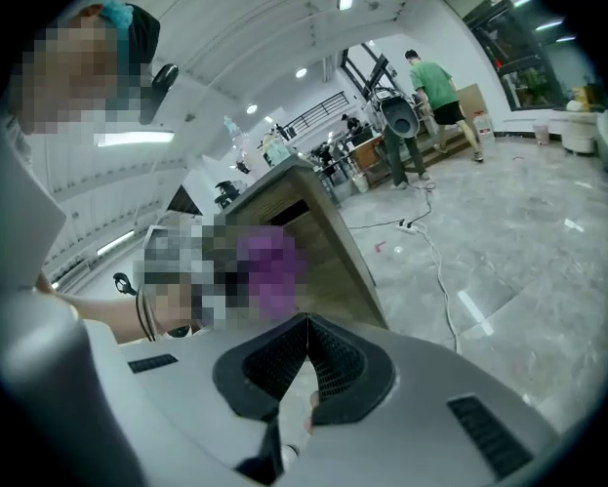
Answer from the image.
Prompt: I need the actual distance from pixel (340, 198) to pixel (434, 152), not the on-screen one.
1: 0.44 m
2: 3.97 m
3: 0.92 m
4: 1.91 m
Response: 4

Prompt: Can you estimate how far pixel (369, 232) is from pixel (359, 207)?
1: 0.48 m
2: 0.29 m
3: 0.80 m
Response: 3

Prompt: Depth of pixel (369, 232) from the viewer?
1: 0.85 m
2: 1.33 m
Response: 2

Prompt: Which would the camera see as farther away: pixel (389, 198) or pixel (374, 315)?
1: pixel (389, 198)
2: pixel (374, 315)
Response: 1

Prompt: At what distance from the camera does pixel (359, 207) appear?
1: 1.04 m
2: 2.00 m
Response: 2

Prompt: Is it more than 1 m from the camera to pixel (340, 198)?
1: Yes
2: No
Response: 1

